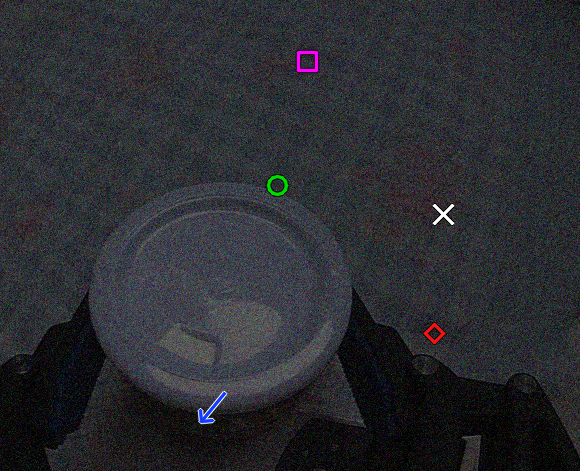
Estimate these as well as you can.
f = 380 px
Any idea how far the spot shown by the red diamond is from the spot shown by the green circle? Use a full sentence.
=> As the crow flies, the spot shown by the red diamond to the spot shown by the green circle is 97 mm.
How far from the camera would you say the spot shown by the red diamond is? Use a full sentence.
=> The camera sees the spot shown by the red diamond at a depth of 149 mm.
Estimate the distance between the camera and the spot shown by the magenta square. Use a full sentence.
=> The range from the camera to the spot shown by the magenta square is 191 mm.
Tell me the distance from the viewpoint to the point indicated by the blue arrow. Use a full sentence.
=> The distance from the camera to the point indicated by the blue arrow is 83 mm.
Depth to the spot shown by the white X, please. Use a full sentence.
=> The distance between the lens and the spot shown by the white X is 164 mm.
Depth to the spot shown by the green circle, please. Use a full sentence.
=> From the viewpoint of this photo, the spot shown by the green circle is 169 mm away.
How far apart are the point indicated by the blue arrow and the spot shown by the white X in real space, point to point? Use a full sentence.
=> The straight-line distance between the point indicated by the blue arrow and the spot shown by the white X is 134 mm.
